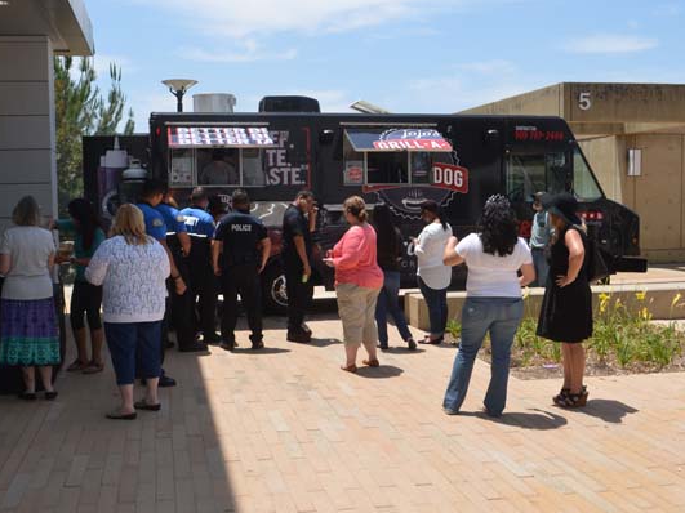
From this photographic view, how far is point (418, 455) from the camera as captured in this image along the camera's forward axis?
19.4ft

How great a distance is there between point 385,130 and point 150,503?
8.04 m

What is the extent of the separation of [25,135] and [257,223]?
4.27 metres

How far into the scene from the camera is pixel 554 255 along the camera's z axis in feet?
23.0

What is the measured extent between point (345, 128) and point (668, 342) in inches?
197

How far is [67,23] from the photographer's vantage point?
11487 millimetres

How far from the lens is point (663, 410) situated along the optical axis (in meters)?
7.13

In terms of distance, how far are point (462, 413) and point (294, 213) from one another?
3.48 m

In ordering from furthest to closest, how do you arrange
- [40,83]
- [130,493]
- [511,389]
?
[40,83]
[511,389]
[130,493]

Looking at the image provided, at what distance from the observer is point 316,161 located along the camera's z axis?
12.0 meters

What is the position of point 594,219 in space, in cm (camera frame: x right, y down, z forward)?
(363, -53, 1309)

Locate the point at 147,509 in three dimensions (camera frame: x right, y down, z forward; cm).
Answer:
(-107, 139, 486)

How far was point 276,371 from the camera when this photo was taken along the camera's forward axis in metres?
8.56

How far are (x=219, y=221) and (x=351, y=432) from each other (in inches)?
153

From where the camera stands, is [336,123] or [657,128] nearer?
[336,123]

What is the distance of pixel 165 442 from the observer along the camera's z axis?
20.2ft

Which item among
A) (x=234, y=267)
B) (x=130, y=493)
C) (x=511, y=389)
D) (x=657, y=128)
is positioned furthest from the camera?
(x=657, y=128)

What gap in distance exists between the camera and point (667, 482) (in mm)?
5445

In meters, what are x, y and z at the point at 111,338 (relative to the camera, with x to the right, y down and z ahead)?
(-1.72, 0.61, 6.58)

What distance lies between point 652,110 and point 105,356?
41.4 feet

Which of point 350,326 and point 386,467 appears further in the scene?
point 350,326

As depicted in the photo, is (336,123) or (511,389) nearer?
(511,389)

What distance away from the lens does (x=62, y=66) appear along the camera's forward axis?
21560 mm
